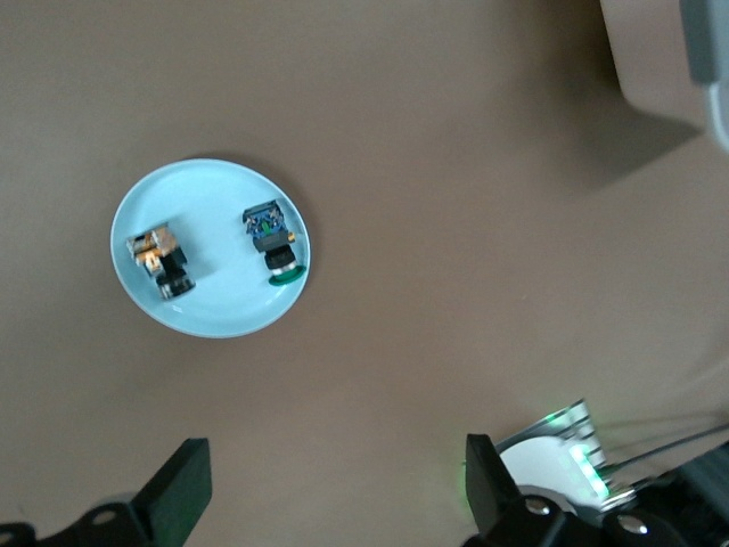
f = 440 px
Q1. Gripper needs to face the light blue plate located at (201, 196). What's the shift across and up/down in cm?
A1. left 14.9; up 11.7

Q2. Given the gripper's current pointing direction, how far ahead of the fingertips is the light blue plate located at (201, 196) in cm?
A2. 26.4

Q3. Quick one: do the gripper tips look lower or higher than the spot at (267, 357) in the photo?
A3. lower

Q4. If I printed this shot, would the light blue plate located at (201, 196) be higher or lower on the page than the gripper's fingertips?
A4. higher

